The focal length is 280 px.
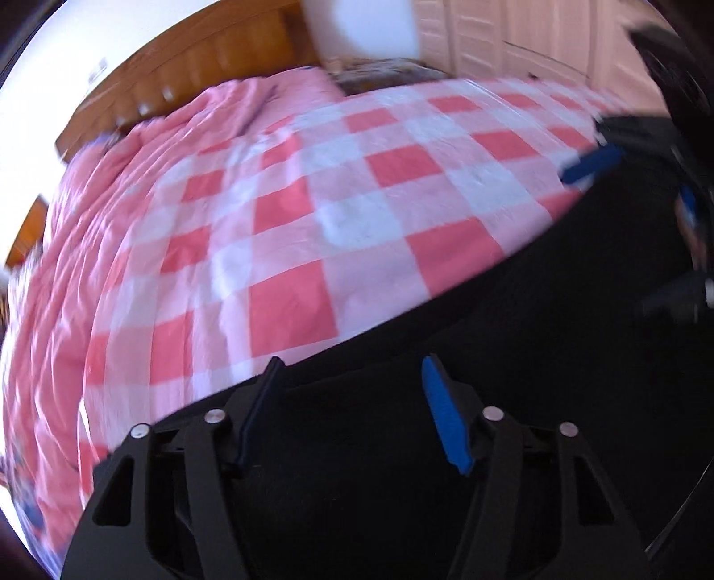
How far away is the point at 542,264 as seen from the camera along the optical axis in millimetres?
132

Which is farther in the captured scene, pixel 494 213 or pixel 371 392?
pixel 494 213

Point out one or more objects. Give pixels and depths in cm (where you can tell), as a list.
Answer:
- headboard [188, 76]
- checked quilt [339, 200]: 21.1 cm
- pants [513, 357]: 11.4 cm

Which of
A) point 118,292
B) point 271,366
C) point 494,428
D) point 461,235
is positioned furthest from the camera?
point 118,292

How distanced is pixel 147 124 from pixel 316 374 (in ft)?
4.494

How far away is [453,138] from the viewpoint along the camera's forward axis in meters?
0.229

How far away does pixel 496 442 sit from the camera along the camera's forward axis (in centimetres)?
6.0

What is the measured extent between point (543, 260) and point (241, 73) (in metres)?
1.477

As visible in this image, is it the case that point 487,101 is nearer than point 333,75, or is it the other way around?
point 487,101

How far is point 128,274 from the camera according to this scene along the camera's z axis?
0.220m

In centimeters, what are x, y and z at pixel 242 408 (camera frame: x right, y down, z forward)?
(-3.7, 3.7, 7.9)

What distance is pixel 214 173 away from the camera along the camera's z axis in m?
0.303

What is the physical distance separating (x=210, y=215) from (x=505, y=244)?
0.904 feet

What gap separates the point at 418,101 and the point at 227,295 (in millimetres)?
320

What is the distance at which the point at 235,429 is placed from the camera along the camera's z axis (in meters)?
0.069

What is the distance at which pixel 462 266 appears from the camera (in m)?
0.159

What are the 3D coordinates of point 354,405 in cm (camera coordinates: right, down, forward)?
(-0.1, 5.1, 11.9)

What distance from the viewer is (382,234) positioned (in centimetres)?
18.4
